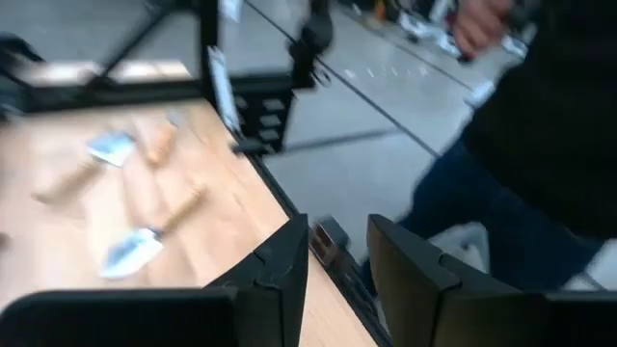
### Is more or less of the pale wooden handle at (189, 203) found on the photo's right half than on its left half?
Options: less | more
less

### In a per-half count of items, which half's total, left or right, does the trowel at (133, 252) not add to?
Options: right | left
right

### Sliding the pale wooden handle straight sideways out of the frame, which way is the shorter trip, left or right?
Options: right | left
left

